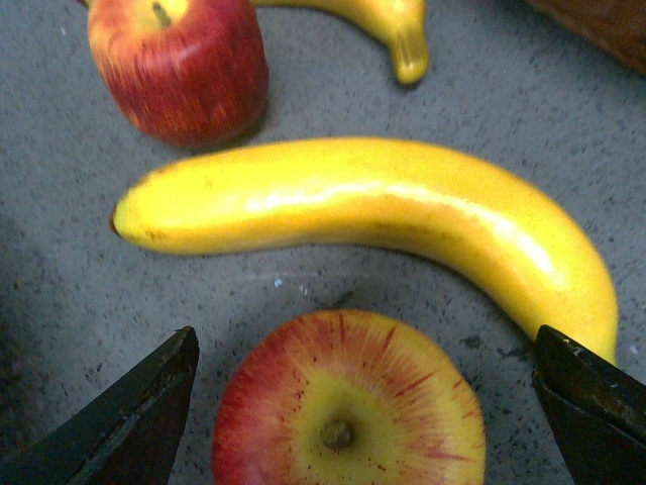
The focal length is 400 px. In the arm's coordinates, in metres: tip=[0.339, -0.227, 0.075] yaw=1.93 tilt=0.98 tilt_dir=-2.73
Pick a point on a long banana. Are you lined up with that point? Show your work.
Long banana: pixel (383, 201)
Spot straight below the gripper: (357, 333)
Error right in the image ≈ 0.010 m
Error up in the image ≈ 0.050 m
Image right, in the arm's axes = (cos(yaw), sin(yaw)) = (cos(1.93), sin(1.93)) = (-0.352, 0.936)
Image up, in the arm's axes = (-sin(yaw), cos(yaw)) = (-0.936, -0.352)
Move = error right × image right + error up × image up = 0.010 × (-0.352, 0.936) + 0.050 × (-0.936, -0.352) = (-0.050, -0.008) m
New position = tip + move = (0.339, -0.227) + (-0.050, -0.008) = (0.289, -0.235) m
Distance to move = √((-0.050)² + (-0.008)²) = 0.051 m
Lined up (within 0.02 m)? 0.051 ≥ 0.02, so no
